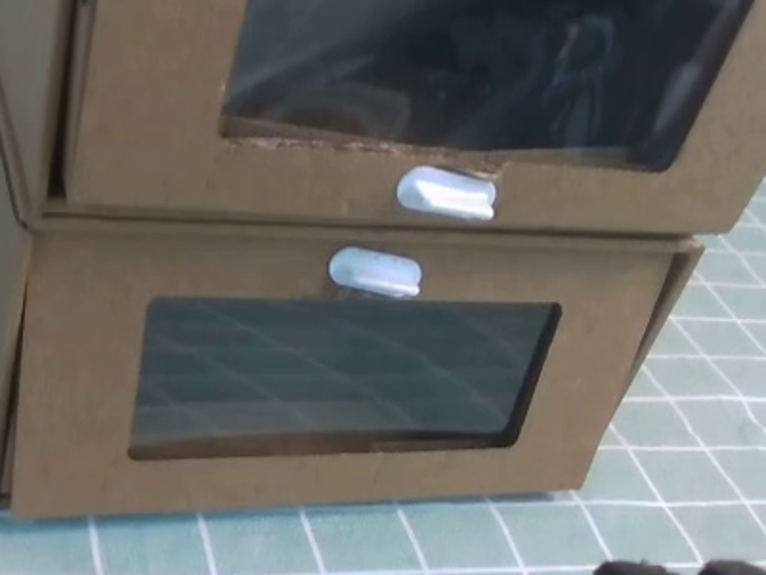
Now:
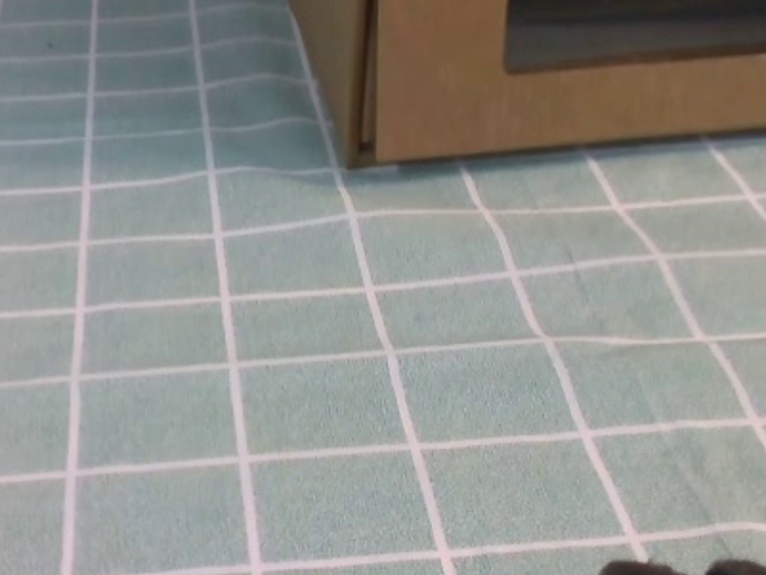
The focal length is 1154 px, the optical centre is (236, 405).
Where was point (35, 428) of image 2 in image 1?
out of view
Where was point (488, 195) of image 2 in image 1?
[108, 557]
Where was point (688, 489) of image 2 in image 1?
out of view
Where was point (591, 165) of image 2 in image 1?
[200, 525]
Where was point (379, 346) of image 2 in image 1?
out of view
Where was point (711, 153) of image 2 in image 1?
[301, 521]
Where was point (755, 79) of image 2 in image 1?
[338, 470]
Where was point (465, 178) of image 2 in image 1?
[91, 533]
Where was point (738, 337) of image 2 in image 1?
out of view
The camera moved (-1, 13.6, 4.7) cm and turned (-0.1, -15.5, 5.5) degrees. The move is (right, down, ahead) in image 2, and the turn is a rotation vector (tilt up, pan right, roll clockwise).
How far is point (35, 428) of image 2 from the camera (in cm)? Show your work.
In image 1: out of view, so can't triangulate
Depth by eye ≈ 32.8 cm
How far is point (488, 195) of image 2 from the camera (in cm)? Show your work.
In image 1: (108, 557)
Lens distortion: small
With the camera's turn undone = (108, 557) rotated by (0.1, 15.5, -5.5) degrees = (437, 553)
Shift in y = 553 − 195 = 358 px
Pixels from centre = 553 − 405 = 148 px
Depth = (focal length × move down − pixels from centre × move ahead) ÷ shift = (1154 × 13.6 − 148 × 4.7) ÷ 358 = (15694.4 − 695.6) ÷ 358 = 14998.8 ÷ 358 = 41.9 cm
